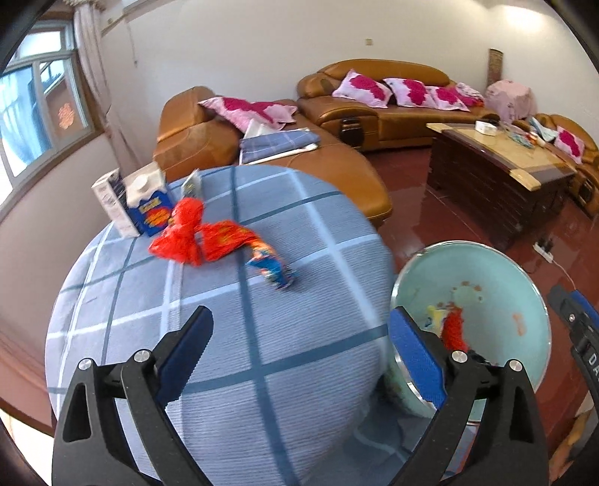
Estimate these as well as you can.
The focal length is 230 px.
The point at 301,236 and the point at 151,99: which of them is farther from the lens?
the point at 151,99

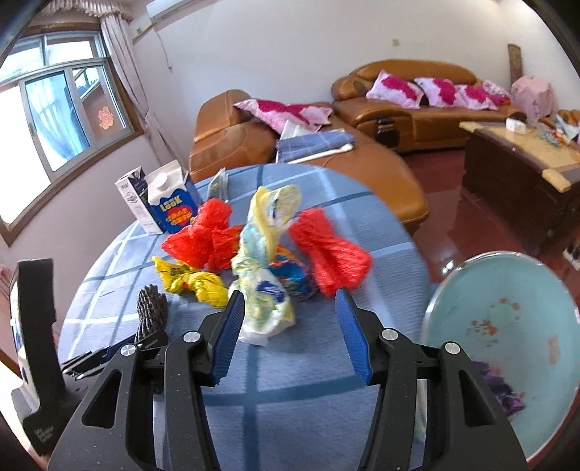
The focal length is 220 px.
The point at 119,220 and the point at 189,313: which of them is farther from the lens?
the point at 119,220

